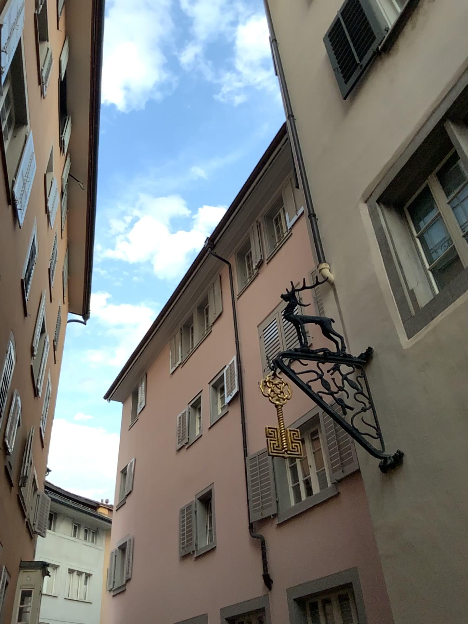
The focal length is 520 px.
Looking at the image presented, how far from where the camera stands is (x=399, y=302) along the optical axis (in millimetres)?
4105

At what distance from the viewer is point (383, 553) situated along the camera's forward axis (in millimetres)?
3852

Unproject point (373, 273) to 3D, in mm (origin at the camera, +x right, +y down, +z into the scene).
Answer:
(1171, -318, 4438)

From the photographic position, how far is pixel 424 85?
419cm

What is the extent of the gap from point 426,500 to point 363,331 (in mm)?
1526

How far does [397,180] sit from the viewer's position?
4.45 meters

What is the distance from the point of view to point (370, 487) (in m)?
4.14

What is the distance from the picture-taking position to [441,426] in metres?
3.42

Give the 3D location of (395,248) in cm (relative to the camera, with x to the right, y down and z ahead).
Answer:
(133, -51, 434)

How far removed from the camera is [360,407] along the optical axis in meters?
4.34

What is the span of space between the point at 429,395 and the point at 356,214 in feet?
6.52

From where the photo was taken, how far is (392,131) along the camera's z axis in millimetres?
4562

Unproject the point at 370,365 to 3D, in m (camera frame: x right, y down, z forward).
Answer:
(1.12, 0.45, 4.30)

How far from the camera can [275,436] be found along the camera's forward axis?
374cm
